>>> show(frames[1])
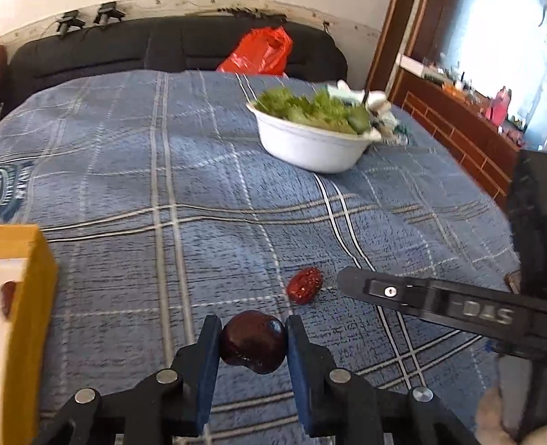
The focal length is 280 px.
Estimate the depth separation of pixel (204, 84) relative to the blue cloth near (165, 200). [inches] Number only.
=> 9.5
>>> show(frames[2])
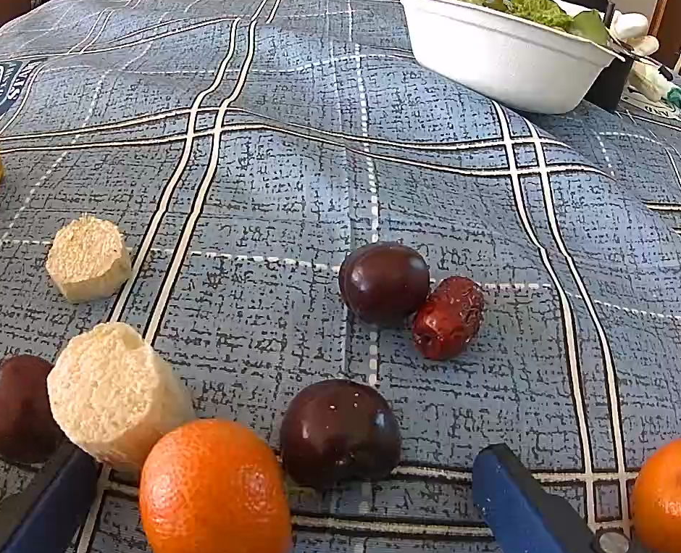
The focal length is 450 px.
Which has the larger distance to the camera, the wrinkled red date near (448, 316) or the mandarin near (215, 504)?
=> wrinkled red date
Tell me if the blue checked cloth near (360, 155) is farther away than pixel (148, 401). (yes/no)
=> Yes.
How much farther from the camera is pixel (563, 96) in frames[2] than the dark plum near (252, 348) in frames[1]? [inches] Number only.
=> 4.6
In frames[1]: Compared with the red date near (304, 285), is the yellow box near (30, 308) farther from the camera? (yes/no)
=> No.
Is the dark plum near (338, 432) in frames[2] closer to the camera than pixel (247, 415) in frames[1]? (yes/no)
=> Yes.
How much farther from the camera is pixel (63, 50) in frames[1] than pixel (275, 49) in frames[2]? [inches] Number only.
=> 23.2
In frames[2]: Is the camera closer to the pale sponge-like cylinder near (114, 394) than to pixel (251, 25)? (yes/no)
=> Yes.
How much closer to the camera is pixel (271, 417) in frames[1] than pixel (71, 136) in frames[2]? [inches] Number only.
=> 3.0
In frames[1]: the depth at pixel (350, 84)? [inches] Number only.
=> 62.5
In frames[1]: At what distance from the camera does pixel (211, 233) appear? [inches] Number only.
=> 8.1
